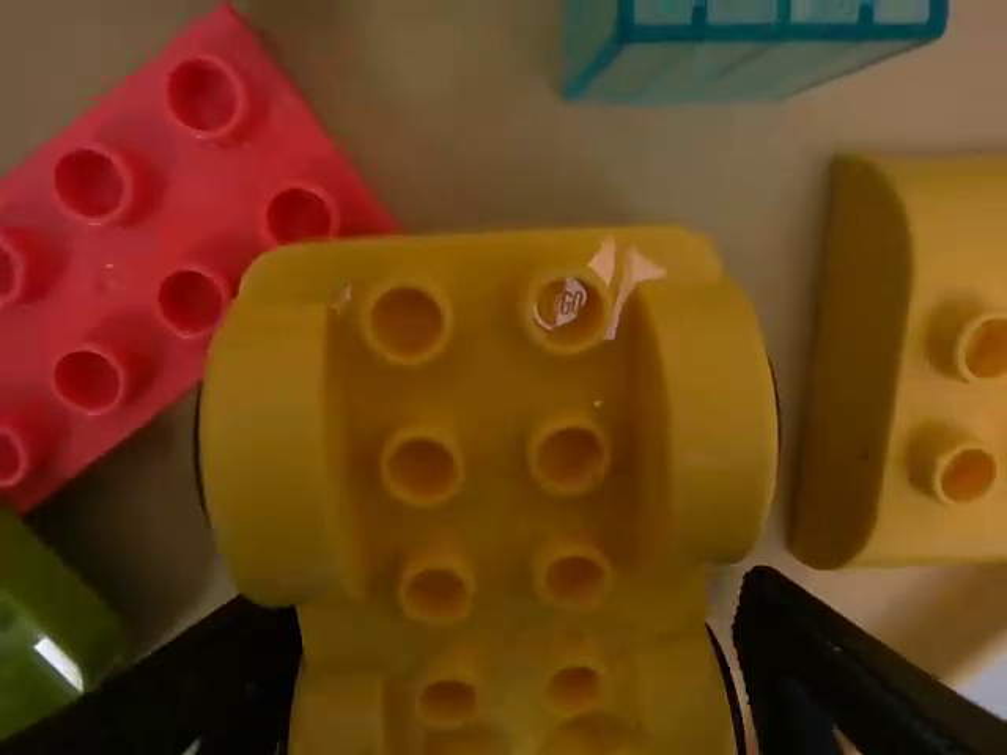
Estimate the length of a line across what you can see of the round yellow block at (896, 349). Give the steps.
Actual size ≈ 5.7 cm
Edges: (896, 154), (896, 567)
Size in the image = 567 - 154 = 413 px
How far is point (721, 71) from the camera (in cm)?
7.0
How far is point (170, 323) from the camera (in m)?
0.073
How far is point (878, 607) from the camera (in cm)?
10.9
